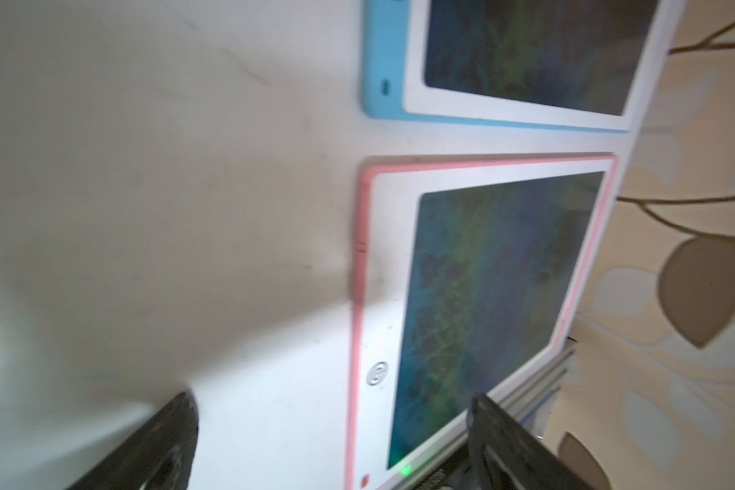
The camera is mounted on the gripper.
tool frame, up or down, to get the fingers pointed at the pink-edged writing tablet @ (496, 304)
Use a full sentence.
To aim directly at the pink-edged writing tablet @ (496, 304), the end effector must shift, in its own frame, down.
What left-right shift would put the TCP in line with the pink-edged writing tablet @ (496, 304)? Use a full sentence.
The TCP must translate sideways to align with the pink-edged writing tablet @ (496, 304), by 11.3 cm right.
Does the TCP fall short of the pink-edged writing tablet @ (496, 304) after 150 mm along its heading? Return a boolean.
false
